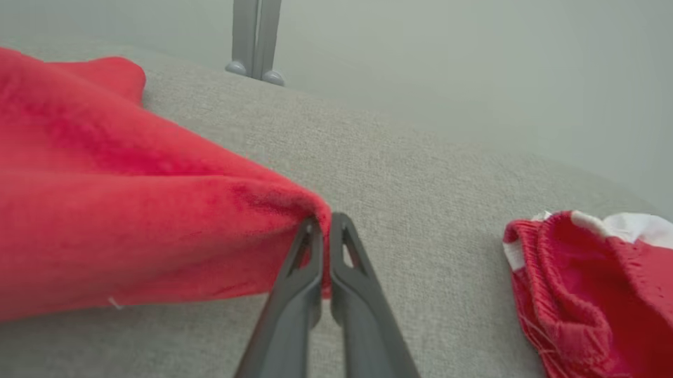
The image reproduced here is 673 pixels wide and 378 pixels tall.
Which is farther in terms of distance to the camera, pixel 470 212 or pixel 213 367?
pixel 470 212

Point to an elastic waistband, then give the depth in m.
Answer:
(622,324), 0.160 m

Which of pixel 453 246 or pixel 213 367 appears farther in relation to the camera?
pixel 453 246

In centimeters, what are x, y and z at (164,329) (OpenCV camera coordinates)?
(-7.2, 5.9, 13.8)

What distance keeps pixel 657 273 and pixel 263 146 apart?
0.790 feet

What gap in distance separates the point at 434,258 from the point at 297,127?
14.3 cm

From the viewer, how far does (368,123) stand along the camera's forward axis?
321 mm

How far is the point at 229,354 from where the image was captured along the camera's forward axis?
0.457ft

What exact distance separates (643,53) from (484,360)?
1.976 feet

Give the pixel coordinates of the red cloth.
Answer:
[38,198]

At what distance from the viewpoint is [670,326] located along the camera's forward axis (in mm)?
142

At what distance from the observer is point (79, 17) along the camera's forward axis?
1.898 ft

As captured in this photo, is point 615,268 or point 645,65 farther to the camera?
point 645,65

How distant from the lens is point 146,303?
14.2cm

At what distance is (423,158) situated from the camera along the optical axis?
0.291m

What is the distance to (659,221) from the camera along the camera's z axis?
0.219 metres

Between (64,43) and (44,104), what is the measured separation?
20.0 centimetres

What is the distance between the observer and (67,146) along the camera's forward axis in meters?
0.145

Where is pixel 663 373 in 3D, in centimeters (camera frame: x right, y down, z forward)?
(12.6, 7.1, 13.3)
